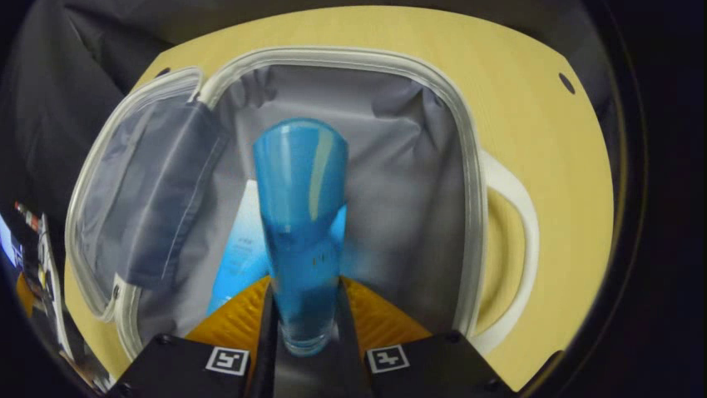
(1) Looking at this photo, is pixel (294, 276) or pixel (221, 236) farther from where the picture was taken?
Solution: Looks like pixel (221, 236).
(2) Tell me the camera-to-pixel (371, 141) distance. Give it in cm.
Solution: Approximately 20.5 cm.
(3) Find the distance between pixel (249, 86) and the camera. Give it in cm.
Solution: Its depth is about 21.6 cm.
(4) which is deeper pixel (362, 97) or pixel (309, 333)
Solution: That would be pixel (362, 97).
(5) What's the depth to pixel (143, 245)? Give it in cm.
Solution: 14.1 cm, roughly.
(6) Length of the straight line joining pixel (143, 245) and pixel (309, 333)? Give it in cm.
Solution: Just about 13.3 cm.
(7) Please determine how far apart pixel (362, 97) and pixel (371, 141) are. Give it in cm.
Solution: 4.2 cm or so.
